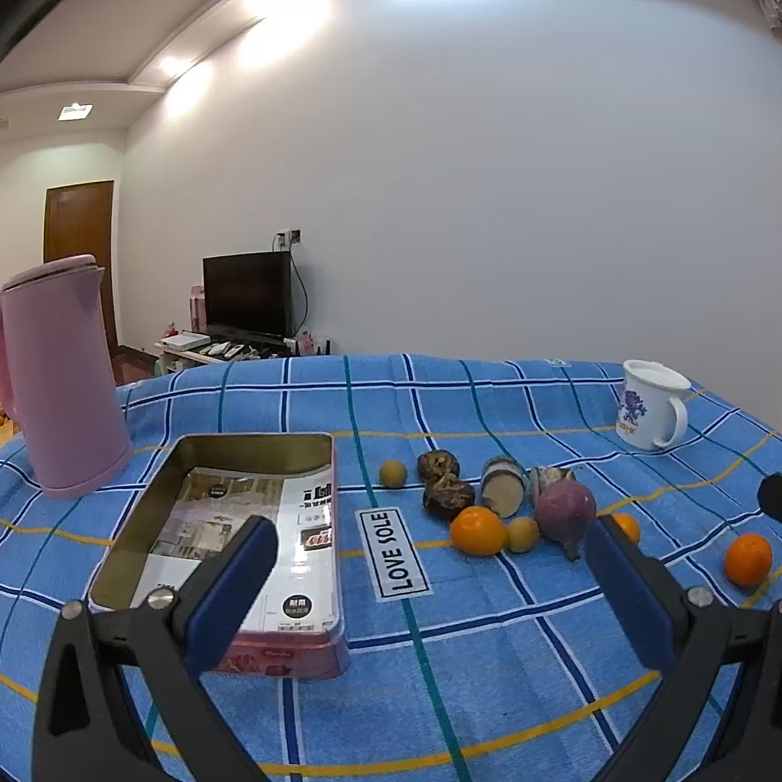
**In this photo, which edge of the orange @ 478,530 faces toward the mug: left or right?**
right

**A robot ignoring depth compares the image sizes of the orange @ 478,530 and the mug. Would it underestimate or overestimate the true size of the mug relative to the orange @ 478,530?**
underestimate

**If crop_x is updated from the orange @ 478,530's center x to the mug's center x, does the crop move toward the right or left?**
right

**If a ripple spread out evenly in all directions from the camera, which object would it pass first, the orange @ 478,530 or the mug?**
the orange

